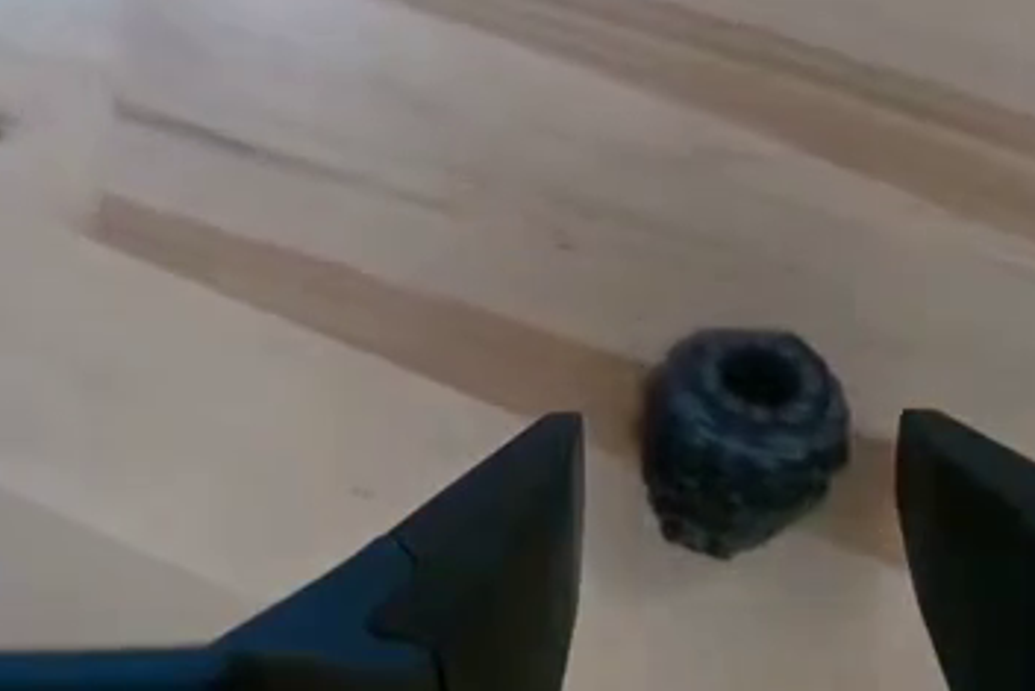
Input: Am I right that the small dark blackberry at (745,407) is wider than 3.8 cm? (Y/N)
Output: N.
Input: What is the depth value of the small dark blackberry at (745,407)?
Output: 10.4 cm.
